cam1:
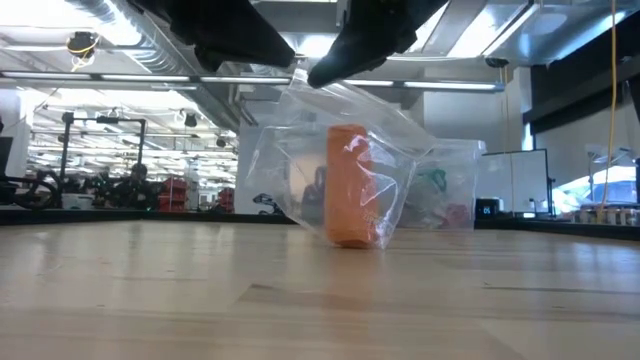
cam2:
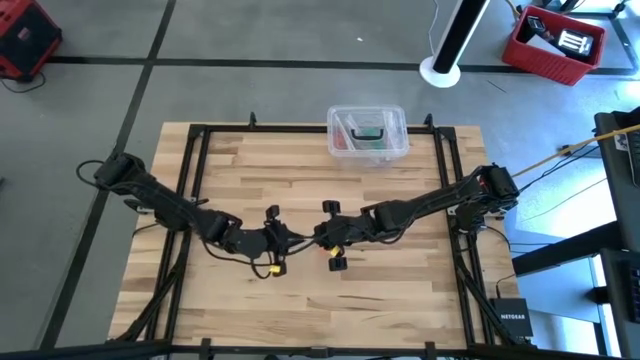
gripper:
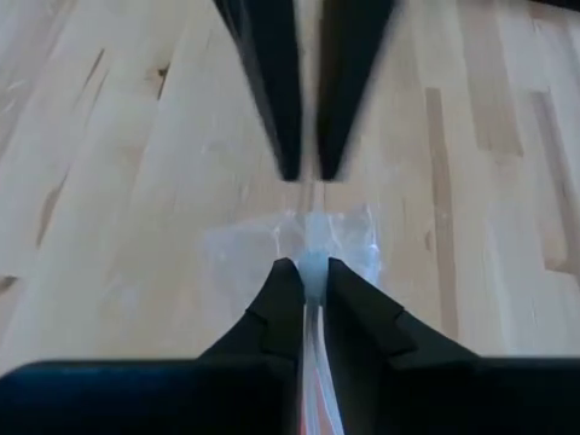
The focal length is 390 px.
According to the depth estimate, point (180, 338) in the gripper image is 0.23 m from the camera.
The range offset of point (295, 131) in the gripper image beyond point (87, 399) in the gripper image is 0.06 m.
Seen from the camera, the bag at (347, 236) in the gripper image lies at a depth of 0.28 m.
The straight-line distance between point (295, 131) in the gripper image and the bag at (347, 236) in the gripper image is 0.19 m.
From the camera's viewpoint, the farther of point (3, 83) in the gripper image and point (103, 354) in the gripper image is point (3, 83) in the gripper image.
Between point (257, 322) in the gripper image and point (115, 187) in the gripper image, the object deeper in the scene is point (115, 187) in the gripper image.
